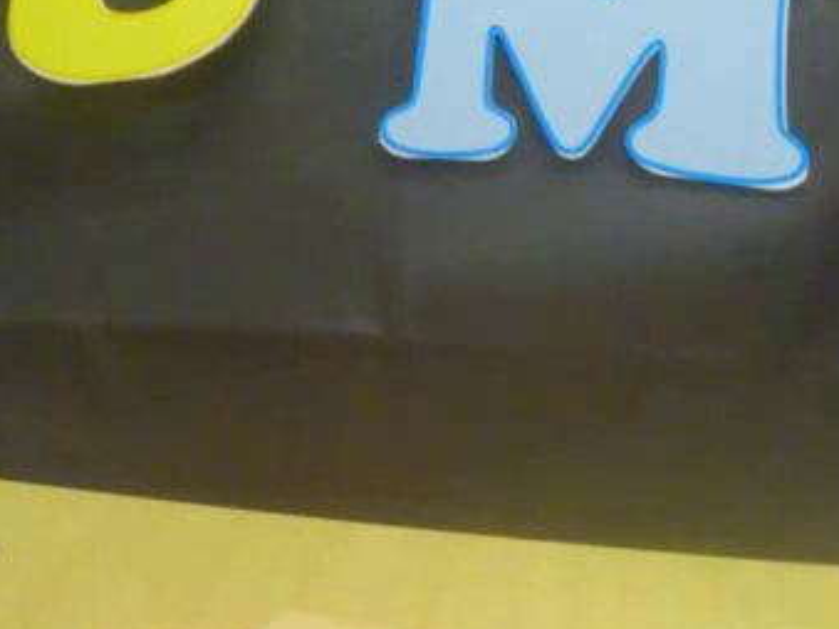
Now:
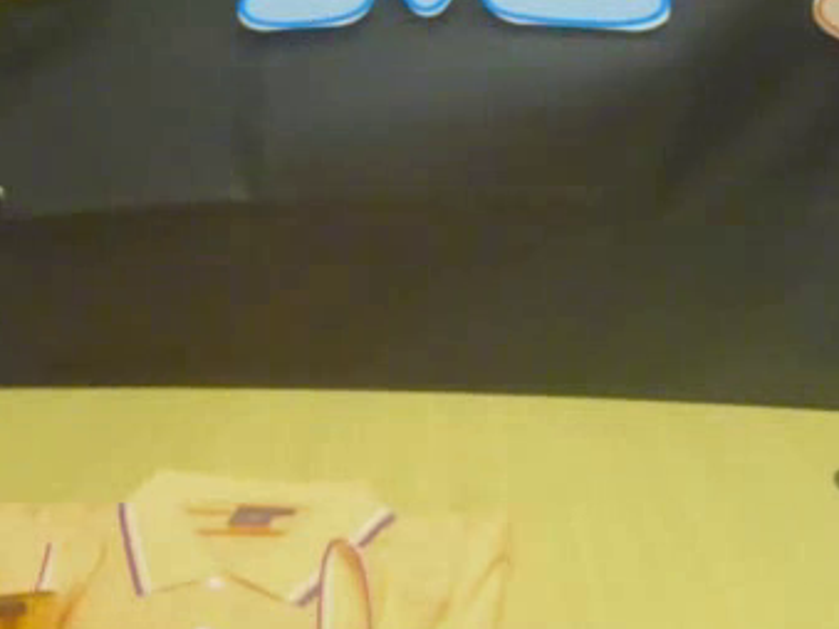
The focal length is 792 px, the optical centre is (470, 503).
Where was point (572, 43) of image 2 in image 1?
[711, 198]
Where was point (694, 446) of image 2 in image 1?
[795, 607]
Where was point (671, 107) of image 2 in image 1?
[800, 268]
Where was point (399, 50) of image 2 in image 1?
[539, 190]
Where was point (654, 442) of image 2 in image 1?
[758, 601]
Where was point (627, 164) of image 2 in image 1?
[754, 323]
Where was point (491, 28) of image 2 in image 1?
[632, 176]
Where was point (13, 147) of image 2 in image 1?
[141, 246]
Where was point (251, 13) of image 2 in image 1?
[392, 137]
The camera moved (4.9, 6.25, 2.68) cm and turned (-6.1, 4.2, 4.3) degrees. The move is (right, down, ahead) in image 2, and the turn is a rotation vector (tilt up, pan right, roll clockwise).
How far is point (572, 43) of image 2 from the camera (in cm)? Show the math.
Match in image 1: (711, 198)
Lens distortion: too large to triangulate
Depth by eye ≈ 53.6 cm
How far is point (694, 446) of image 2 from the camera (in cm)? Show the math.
Match in image 1: (795, 607)
Lens distortion: too large to triangulate
Depth by eye ≈ 60.1 cm
